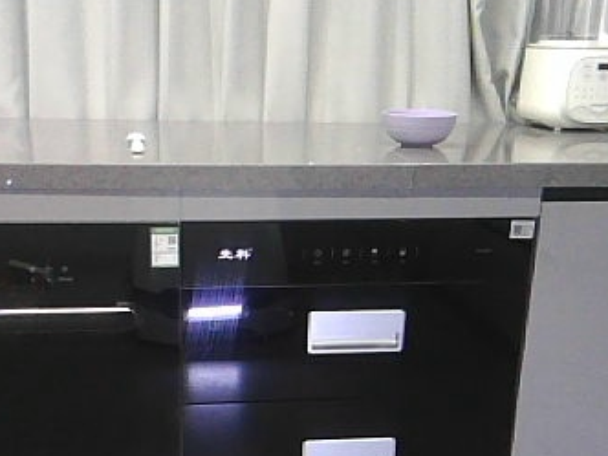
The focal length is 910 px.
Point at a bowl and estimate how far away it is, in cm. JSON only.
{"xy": [416, 127], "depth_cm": 155.6}
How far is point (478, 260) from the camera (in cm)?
149.2
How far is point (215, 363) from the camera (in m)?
1.492
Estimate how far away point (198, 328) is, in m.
1.469
